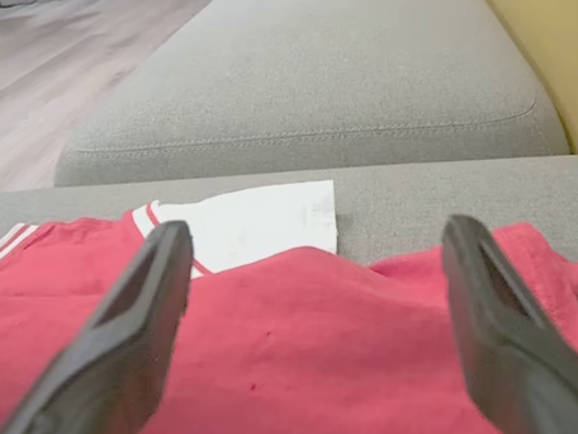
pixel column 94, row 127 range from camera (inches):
28.0
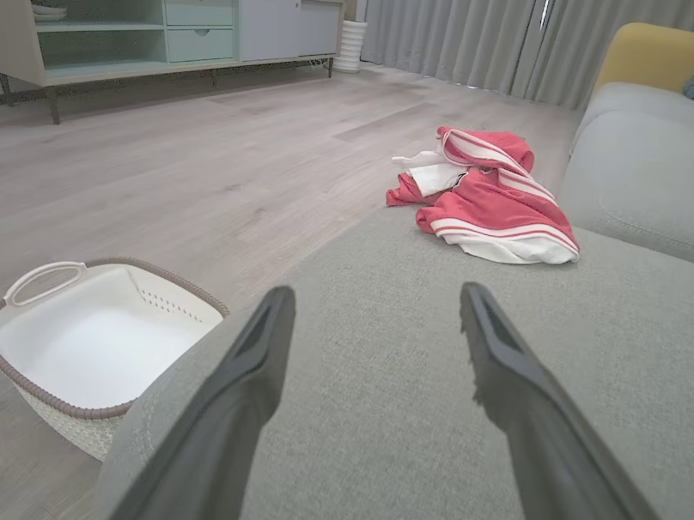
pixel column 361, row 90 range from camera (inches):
113.5
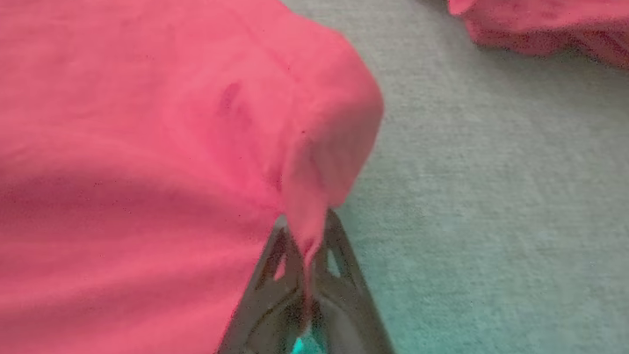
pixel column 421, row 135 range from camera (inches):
6.2
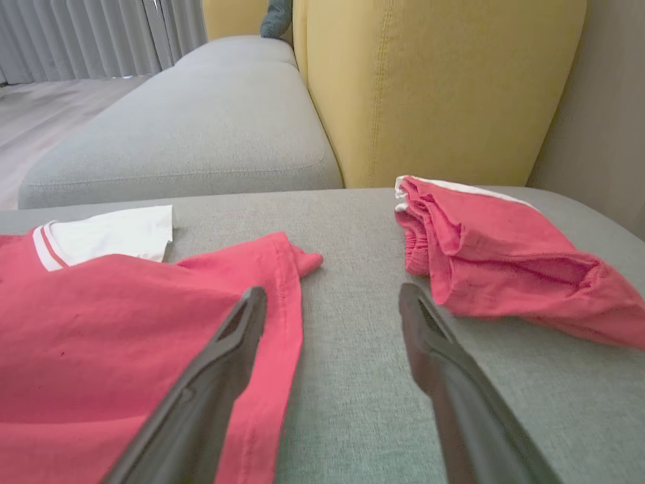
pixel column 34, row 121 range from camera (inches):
83.8
